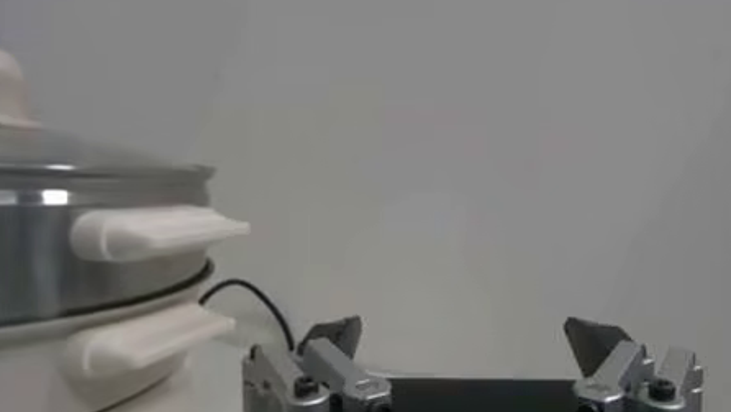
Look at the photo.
Operator: Next: overall length of the white handle at (115, 235).
[a] 125 millimeters
[b] 89 millimeters
Robot: [b] 89 millimeters
